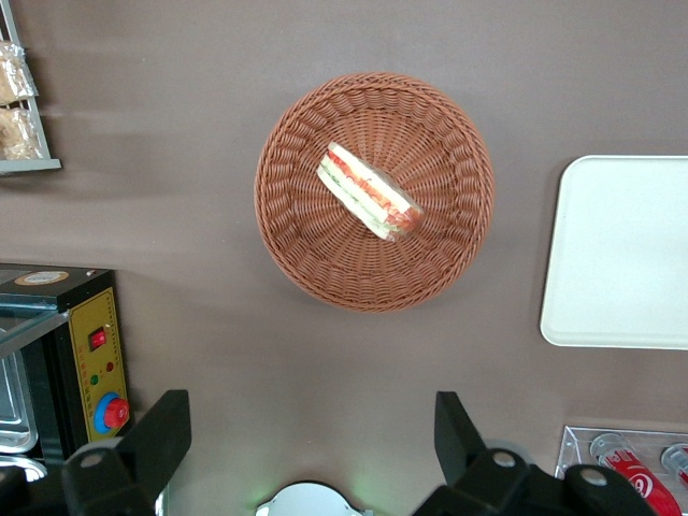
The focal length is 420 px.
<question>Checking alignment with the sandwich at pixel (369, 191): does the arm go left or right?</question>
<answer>Right.</answer>
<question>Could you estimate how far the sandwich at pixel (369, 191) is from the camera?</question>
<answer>Approximately 46.9 centimeters.</answer>
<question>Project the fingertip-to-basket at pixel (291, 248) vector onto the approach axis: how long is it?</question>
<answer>Approximately 40.3 centimeters.</answer>
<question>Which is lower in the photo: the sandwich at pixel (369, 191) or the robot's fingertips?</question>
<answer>The robot's fingertips.</answer>
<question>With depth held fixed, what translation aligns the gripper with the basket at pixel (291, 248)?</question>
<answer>Left 5.9 centimeters, then up 0.6 centimeters.</answer>
